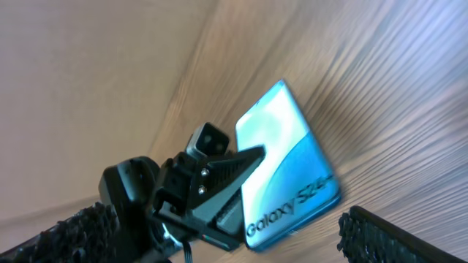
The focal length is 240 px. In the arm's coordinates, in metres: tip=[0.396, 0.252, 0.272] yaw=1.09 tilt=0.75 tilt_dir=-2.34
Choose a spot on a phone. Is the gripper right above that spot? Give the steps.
Phone: pixel (289, 189)
Spot straight below the gripper: (315, 164)
Gap right in the image ≈ -0.013 m
Gap up in the image ≈ -0.019 m
Image right, in the arm's axes = (cos(yaw), sin(yaw)) = (cos(1.09), sin(1.09)) = (0.462, 0.887)
Image up, in the arm's axes = (-sin(yaw), cos(yaw)) = (-0.887, 0.462)
Move = gap right × image right + gap up × image up = -0.013 × (0.462, 0.887) + (-0.019) × (-0.887, 0.462) = (0.011, -0.020) m
Target = tip + move = (0.396, 0.252) + (0.011, -0.020) = (0.407, 0.232) m
Distance to move = √(0.011² + (-0.020)²) = 0.023 m
Lined up (within 0.02 m)? 0.023 ≥ 0.02, so no
